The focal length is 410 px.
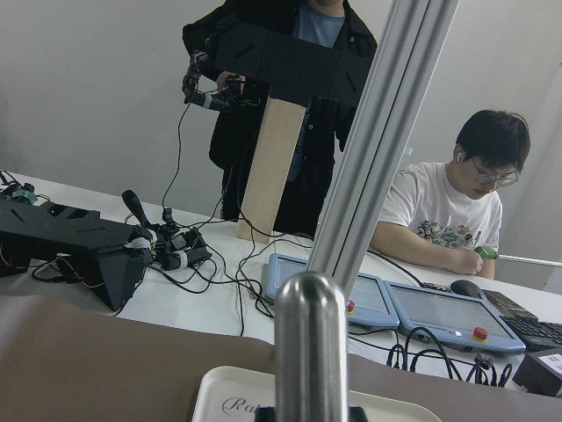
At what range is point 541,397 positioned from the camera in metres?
0.635

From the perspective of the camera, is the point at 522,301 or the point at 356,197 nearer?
the point at 356,197

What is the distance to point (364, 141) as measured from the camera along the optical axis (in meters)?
0.463

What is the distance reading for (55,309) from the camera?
1.729 ft

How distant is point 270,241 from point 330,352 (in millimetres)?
1099

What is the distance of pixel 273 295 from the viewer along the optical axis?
85.9 centimetres

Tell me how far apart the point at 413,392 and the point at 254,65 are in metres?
0.794

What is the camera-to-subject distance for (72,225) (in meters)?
0.717

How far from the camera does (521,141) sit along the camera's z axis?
1155 millimetres

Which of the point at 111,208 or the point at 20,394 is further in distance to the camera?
the point at 111,208

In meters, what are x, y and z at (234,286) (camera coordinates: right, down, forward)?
(-0.104, 0.162, 0.912)

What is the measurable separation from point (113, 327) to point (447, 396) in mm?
470

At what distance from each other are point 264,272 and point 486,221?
2.693 ft

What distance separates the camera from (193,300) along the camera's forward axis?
82.1cm

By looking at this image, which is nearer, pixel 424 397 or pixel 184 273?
pixel 424 397

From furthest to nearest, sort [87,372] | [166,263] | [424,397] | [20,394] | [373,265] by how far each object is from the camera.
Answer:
1. [373,265]
2. [166,263]
3. [424,397]
4. [87,372]
5. [20,394]

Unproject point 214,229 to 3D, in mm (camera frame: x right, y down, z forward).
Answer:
(-192, 45, 1173)

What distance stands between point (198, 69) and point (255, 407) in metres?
0.943

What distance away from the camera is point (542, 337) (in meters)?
1.007

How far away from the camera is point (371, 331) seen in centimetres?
86.5

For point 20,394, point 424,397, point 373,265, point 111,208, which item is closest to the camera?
point 20,394

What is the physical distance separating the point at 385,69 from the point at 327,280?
38.1cm

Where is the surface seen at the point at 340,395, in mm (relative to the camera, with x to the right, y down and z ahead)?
(15, 45, 102)
